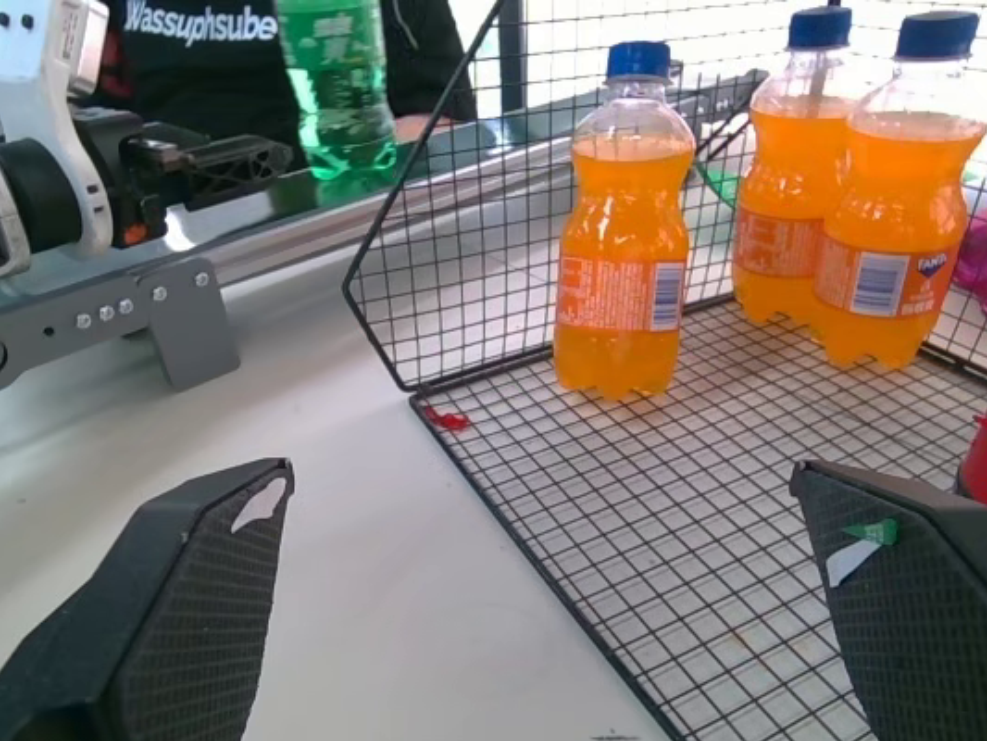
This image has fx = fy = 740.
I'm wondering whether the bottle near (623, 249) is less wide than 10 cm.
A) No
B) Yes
B
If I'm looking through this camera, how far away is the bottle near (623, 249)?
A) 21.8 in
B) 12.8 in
B
